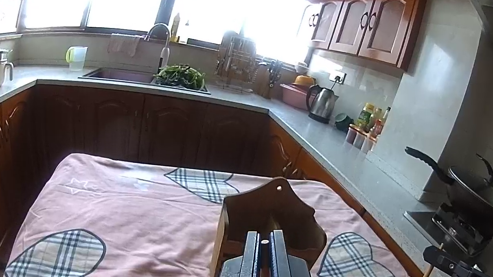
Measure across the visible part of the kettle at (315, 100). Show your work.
True size ≈ 19.3 cm
Edge pixels: (306, 97), (333, 108)
Size in the image = sqrt((333 - 306)^2 + (108 - 97)^2) = 29 px
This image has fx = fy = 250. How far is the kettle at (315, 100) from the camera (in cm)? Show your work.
Depth = focal length * true size / size in the image = 250 * 19.3 / 29 = 166.4 cm
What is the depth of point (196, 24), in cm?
168.2
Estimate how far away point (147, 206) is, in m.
0.477
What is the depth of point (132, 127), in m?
1.252
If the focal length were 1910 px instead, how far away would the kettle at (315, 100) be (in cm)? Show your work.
Depth = focal length * true size / size in the image = 1910 * 19.3 / 29 = 1271.1 cm
